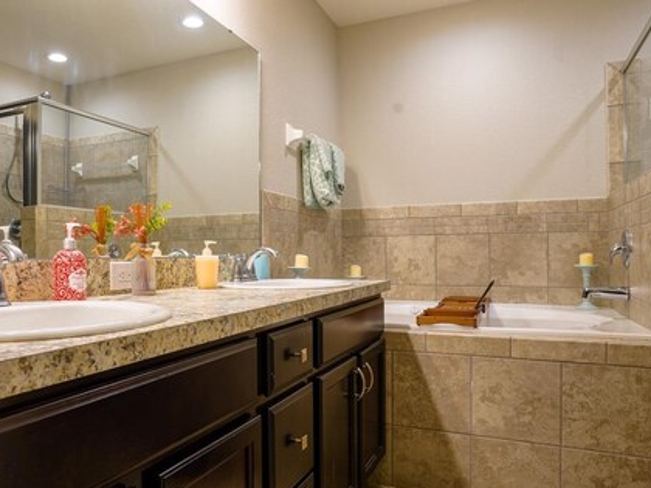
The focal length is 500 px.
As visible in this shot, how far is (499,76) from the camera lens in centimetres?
310

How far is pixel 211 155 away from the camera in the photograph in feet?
6.15

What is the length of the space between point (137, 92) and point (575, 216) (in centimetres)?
244

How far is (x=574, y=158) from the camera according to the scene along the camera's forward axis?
296cm

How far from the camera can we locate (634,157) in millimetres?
2582

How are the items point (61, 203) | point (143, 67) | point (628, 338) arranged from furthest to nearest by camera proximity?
point (628, 338) > point (143, 67) > point (61, 203)

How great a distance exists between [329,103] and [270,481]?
255 cm

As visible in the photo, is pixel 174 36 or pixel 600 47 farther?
pixel 600 47

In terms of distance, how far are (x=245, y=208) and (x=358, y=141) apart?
149 cm

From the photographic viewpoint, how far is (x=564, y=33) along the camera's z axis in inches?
118

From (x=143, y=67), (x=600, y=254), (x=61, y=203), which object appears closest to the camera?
(x=61, y=203)

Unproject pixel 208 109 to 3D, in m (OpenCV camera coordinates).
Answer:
(-0.45, -0.51, 1.87)

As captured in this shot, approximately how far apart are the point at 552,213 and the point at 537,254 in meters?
0.25

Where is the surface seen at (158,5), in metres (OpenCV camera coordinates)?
(-0.55, -0.79, 1.62)

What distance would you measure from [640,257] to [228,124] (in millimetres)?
1790

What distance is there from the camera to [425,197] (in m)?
3.22

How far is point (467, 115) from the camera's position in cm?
316

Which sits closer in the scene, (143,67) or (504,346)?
(143,67)

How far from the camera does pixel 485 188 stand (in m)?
3.11

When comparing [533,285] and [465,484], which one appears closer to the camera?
[465,484]

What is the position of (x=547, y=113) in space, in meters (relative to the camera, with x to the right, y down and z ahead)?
(1.25, -0.74, 3.01)

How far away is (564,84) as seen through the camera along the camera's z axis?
2.98m

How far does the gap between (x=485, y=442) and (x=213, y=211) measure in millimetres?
1415
